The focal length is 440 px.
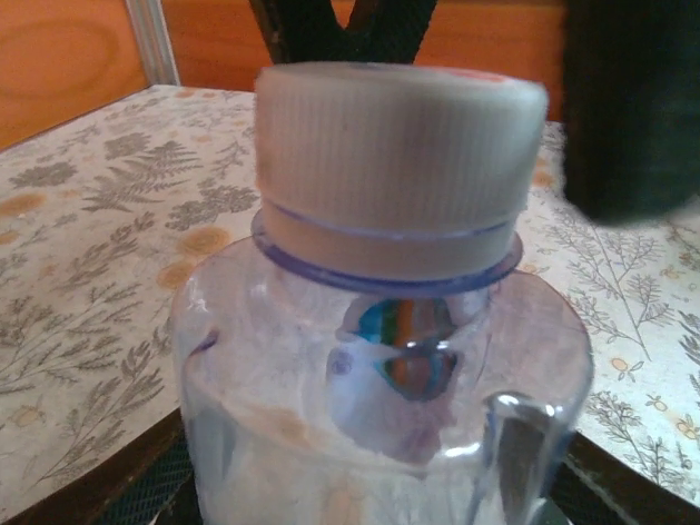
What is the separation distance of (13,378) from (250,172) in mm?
261

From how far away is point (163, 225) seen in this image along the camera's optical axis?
359 mm

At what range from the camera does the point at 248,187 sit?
0.407 meters

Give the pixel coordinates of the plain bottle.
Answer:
[383, 407]

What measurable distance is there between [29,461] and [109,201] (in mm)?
249

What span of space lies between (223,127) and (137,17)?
0.301m

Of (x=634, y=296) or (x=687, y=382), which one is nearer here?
(x=687, y=382)

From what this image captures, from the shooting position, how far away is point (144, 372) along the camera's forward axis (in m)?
0.240

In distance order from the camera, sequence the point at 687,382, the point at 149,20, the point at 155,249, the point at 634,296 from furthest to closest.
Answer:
the point at 149,20, the point at 155,249, the point at 634,296, the point at 687,382

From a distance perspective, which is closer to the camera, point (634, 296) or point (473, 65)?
point (634, 296)

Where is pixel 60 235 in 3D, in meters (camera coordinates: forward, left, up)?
(0.349, 0.235, 0.022)

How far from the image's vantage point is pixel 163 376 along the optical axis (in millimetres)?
238

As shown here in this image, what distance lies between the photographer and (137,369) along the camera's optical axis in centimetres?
24.2

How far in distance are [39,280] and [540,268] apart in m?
0.354

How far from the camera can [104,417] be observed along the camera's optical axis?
0.716ft

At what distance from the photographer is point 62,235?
0.349 metres

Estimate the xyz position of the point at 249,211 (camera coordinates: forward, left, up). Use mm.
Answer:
(373, 86, 43)

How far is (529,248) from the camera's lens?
327 mm
